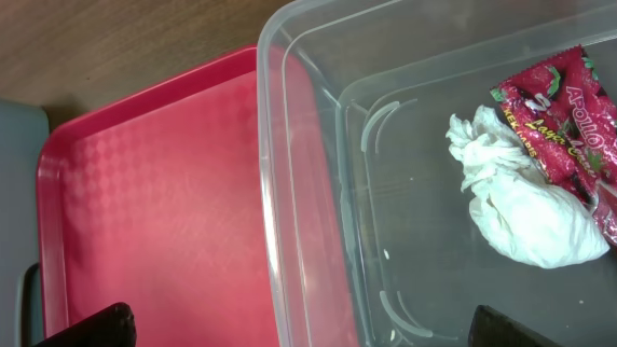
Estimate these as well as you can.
After a left-right mirror of this image, would the shiny red wrapper sit in the right or left half? left
Which half of a mirrored copy of this photo contains the shiny red wrapper, left or right? left
Would the crumpled white tissue survive a crop that discards the right half of the image? no
If a grasp were aimed at the exact centre of this view, on which side of the gripper would the crumpled white tissue be, left or right? right
